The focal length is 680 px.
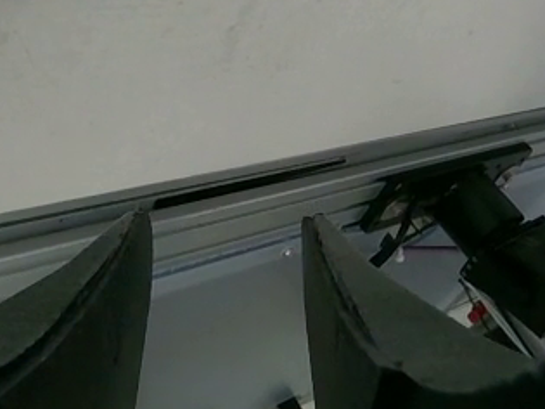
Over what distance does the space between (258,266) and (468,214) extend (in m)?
0.190

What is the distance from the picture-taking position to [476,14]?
0.419 m

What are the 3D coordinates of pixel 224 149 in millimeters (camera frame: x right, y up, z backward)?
(-28, 31, -387)

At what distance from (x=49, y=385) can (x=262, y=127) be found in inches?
12.68

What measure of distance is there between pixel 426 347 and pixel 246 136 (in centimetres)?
31.6

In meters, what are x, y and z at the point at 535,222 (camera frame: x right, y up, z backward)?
(0.224, -0.015, -0.589)

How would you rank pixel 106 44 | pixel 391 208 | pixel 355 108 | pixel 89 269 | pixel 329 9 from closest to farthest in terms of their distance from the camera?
1. pixel 89 269
2. pixel 106 44
3. pixel 329 9
4. pixel 355 108
5. pixel 391 208

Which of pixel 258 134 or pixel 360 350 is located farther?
pixel 258 134

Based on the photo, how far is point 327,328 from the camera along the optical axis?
102 mm

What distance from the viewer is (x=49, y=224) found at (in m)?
0.369

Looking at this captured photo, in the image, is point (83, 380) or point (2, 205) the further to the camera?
point (2, 205)

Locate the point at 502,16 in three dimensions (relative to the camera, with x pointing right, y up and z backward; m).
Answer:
(0.150, 0.123, -0.439)

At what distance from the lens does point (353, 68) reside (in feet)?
1.290

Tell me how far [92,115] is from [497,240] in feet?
1.280

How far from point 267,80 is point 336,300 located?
27.3 cm

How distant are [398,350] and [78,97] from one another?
0.803ft

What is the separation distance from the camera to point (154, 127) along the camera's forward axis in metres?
0.338

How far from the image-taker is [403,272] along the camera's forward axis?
776 mm

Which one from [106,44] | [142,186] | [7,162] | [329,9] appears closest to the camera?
[106,44]

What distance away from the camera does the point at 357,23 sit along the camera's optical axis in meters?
0.359

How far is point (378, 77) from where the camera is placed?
1.362 ft

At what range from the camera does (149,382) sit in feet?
2.056
